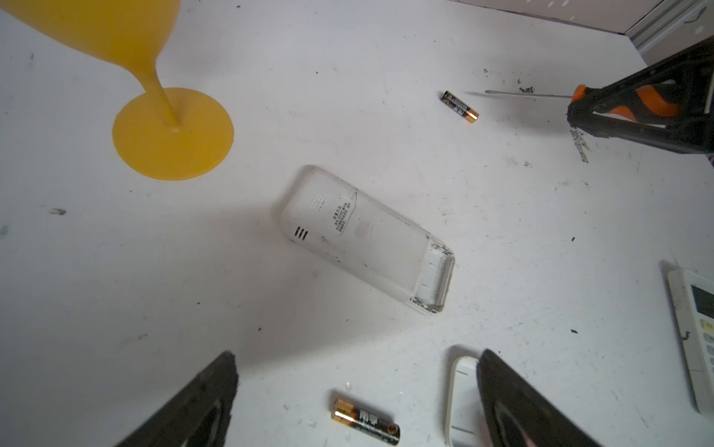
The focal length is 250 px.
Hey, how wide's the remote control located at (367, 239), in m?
0.055
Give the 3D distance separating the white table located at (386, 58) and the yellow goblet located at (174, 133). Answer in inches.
8.5
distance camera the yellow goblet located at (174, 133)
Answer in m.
0.178
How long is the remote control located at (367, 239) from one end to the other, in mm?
136
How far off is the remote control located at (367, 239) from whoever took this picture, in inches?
7.1
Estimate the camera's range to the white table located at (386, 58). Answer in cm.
27.2
